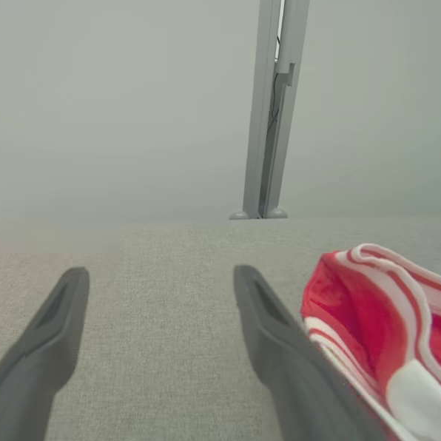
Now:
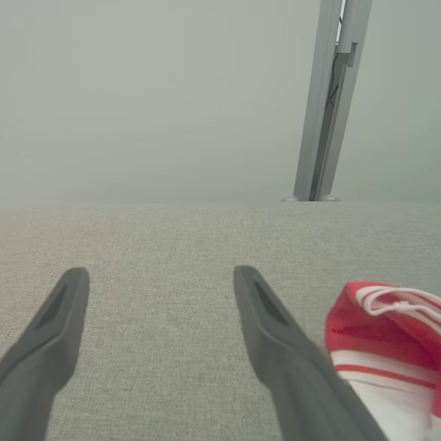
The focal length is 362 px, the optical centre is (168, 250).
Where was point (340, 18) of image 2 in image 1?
[278, 37]
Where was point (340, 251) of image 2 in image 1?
[277, 272]
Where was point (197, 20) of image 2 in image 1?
[140, 40]
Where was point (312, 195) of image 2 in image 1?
[260, 209]
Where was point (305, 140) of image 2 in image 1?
[251, 157]
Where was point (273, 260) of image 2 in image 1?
[211, 284]
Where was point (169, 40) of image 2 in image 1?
[112, 59]
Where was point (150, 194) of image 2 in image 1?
[101, 212]
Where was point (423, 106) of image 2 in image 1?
[359, 122]
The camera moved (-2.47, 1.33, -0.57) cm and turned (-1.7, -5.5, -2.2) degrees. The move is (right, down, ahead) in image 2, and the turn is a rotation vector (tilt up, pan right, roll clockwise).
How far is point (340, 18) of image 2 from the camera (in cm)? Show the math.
Same point in image 1: (278, 37)
Lens distortion: too large to triangulate
Estimated depth ≈ 55.9 cm
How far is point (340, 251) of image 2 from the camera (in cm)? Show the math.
Same point in image 1: (277, 272)
Lens distortion: small
Corrected for the turn = (277, 272) rotated by (1.7, 5.5, 2.2) degrees = (315, 267)
Disparity in x = 315 - 340 = -25 px
Pixels from centre = 315 - 168 = 147 px
Depth = (focal length · move right - pixels from centre · move ahead) / disparity = (362 · (-2.47) - 147 · (-0.57)) / (-25) = (-894.14 - (-83.79)) / (-25) = -810.35 / (-25) = 32.4 cm
